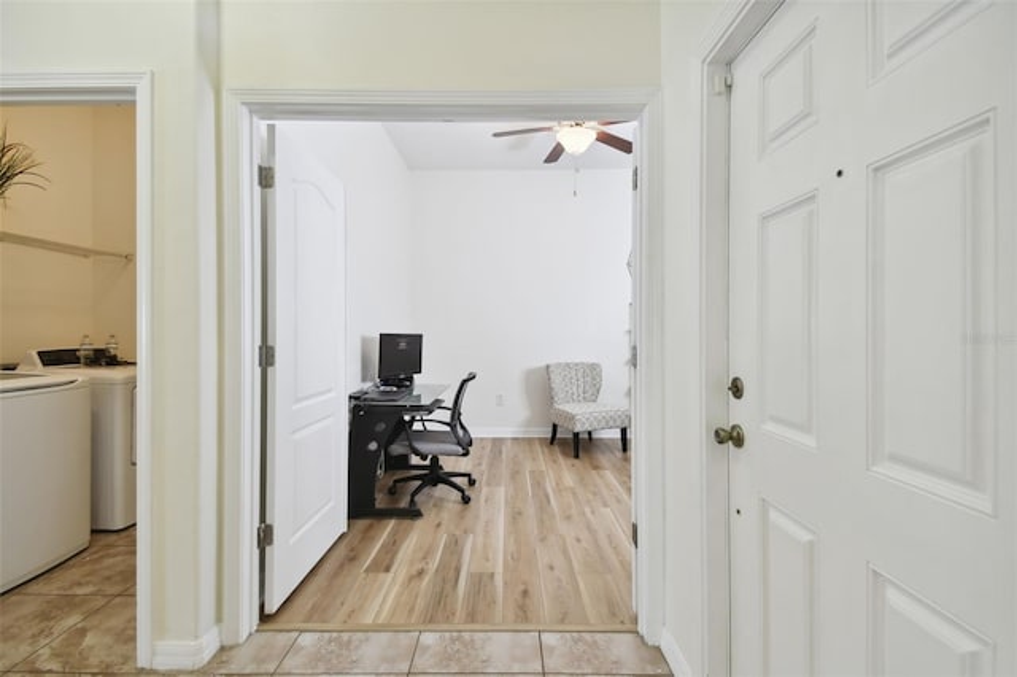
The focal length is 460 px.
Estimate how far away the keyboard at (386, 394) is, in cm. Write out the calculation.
Opposite edges: (362, 395), (409, 395)
Actual size ≈ 33.6 cm
Size in pixels = 409 − 362 = 47 px
Depth = focal length × actual size ÷ size in pixels = 460 × 33.6 ÷ 47 = 328.9 cm
